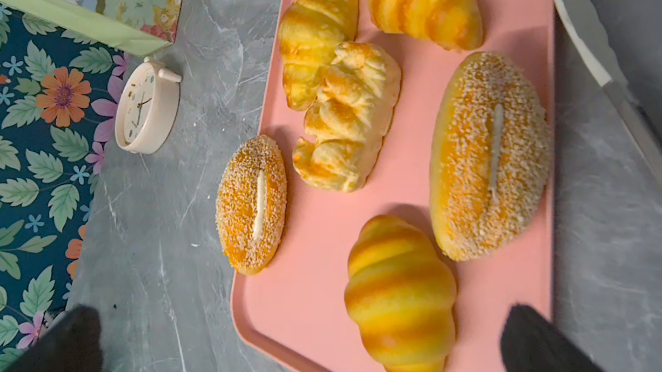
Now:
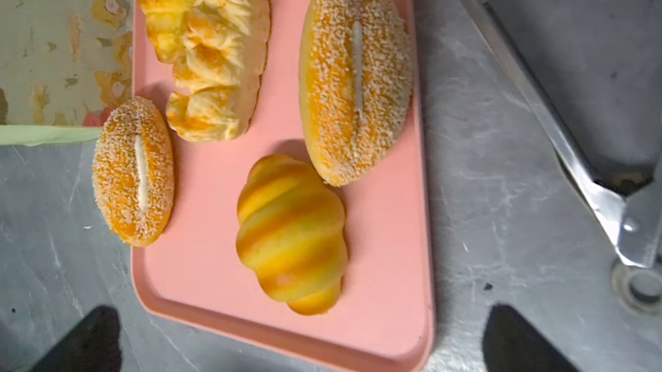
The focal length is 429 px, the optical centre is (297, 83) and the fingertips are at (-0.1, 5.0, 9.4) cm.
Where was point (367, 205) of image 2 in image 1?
[483, 287]
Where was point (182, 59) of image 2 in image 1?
[315, 109]
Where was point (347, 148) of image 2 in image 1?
[474, 224]
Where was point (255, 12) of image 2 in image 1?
[389, 78]
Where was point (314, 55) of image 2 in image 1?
[453, 129]
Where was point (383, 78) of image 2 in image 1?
[520, 163]
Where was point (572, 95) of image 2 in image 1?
out of view
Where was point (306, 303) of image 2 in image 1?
out of view
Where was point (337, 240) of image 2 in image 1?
[446, 315]
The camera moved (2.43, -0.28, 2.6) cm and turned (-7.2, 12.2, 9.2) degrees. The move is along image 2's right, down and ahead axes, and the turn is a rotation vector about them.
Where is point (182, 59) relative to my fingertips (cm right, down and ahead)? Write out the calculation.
In image 1: (315, 109)
Lens distortion: small
Without the rotation = (315, 109) rotated by (7.2, -12.2, -9.2) degrees = (223, 59)
Parallax in x = 223 - 182 = 41 px
Pixels from centre = 223 - 297 = -74 px
Depth = (focal length * move right - pixels from centre * move ahead) / parallax = (429 * 2.43 - (-74) * 2.6) / 41 = (1042.47 - (-192.4)) / 41 = 1234.87 / 41 = 30.1 cm
Right of the camera = (x - centre x) * depth / focal length = (182 - 297) * 30.1 / 429 = -8.1 cm
Down from the camera = (y - centre y) * depth / focal length = (59 - 83) * 30.1 / 429 = -1.7 cm
Offset = (right, down, depth) - fingertips = (-8.1, -1.7, 30.1) - (-0.1, 5.0, 9.4) = (-8.0, -6.7, 20.7) cm
Is that point where the fingertips would close? no
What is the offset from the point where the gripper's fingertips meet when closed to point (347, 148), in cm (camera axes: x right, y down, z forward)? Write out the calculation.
In image 1: (474, 224)
Lens distortion: small
Without the rotation = (474, 224) rotated by (7.2, -12.2, -9.2) degrees = (385, 139)
Parallax in x = 385 - 347 = 38 px
Pixels from centre = 385 - 297 = 88 px
Depth = (focal length * move right - pixels from centre * move ahead) / parallax = (429 * 2.43 - 88 * 2.6) / 38 = (1042.47 - 228.8) / 38 = 813.67 / 38 = 21.4 cm
Right of the camera ≈ 2.5 cm
Down from the camera ≈ 3.0 cm
Offset = (right, down, depth) - fingertips = (2.5, 3.0, 21.4) - (-0.1, 5.0, 9.4) = (2.6, -2.0, 12.0) cm
Is that point where the fingertips would close? no
